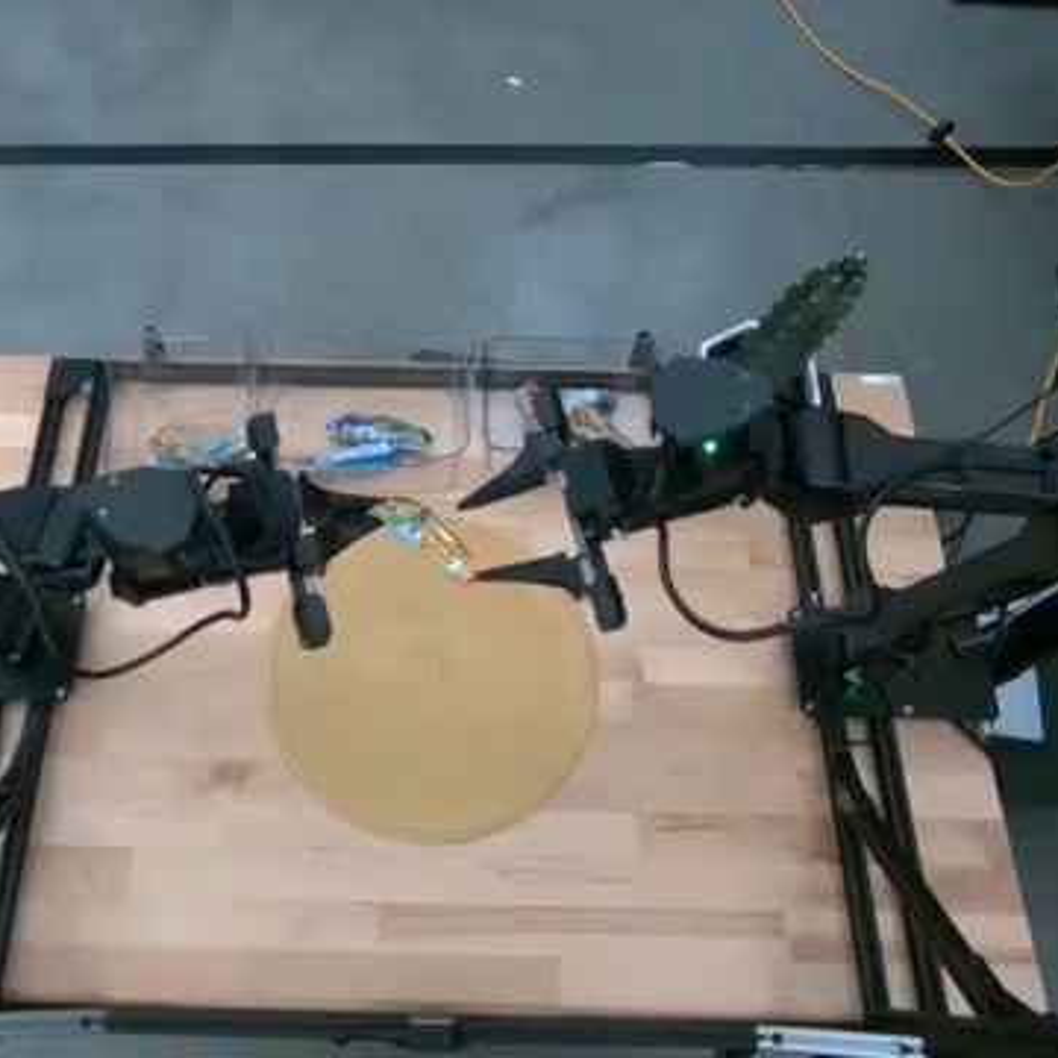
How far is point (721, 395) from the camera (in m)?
0.59
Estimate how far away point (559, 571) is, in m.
0.66
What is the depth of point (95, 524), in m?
0.63
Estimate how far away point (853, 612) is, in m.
0.93
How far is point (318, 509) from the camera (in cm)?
71.9
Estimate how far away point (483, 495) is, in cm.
70.5
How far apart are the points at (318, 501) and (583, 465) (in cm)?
20.7
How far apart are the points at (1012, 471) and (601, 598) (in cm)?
29.3
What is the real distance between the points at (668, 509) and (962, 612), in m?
0.36
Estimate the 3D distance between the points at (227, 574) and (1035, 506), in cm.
57.2
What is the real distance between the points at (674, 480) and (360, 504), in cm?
23.7
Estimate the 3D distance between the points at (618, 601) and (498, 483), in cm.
12.8
